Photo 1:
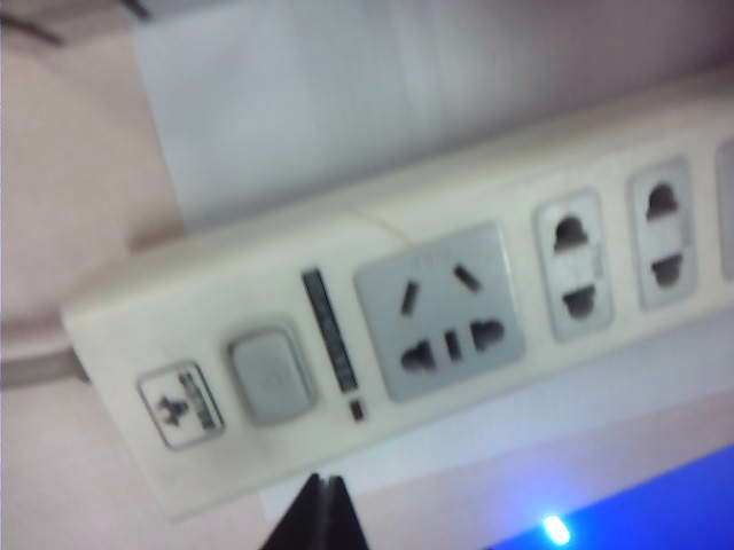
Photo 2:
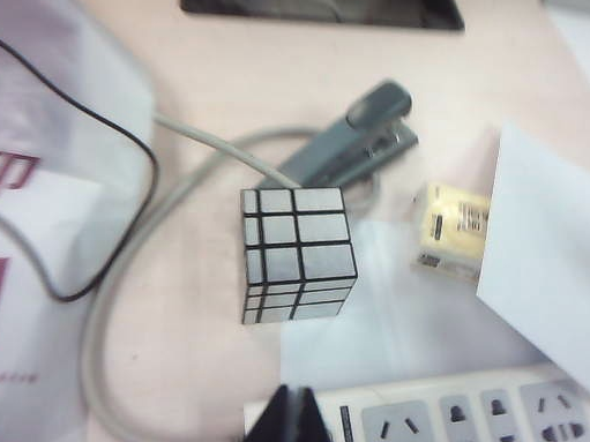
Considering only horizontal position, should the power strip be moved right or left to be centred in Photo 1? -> right
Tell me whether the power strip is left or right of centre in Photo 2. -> right
